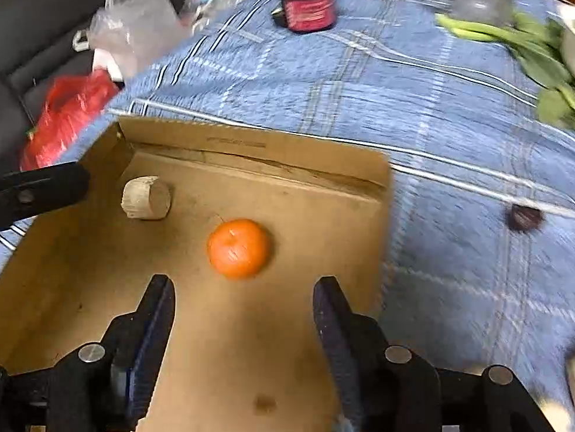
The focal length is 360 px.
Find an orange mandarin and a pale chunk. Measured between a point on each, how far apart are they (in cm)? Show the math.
Orange mandarin: pixel (238, 248), depth ≈ 18.6 cm
Pale chunk: pixel (147, 197), depth ≈ 22.0 cm
Offset across the image ≈ 6.3 cm
Depth offset = 22.0 - 18.6 = 3.4 cm
Straight-line distance = √(offset across the image² + depth offset²) = √(6.3² + 3.4²) = 7.2 cm
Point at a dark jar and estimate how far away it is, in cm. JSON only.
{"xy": [305, 5], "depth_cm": 32.5}
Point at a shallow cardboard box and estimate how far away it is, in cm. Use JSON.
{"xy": [188, 342], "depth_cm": 18.2}
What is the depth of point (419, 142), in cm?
23.2
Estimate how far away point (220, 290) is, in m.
0.20
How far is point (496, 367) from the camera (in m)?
0.06
